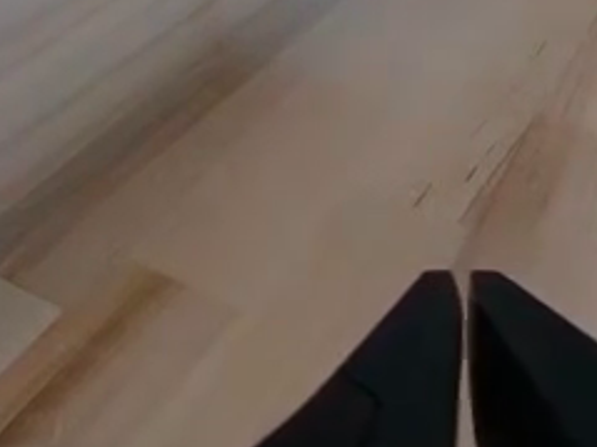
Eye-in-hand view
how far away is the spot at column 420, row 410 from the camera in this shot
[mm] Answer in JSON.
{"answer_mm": 68}
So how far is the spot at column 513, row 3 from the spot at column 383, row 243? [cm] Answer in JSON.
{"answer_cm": 17.9}
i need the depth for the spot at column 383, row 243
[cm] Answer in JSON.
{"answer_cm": 27.0}
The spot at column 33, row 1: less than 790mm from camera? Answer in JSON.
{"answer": true}
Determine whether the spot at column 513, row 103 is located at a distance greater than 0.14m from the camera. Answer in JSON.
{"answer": true}
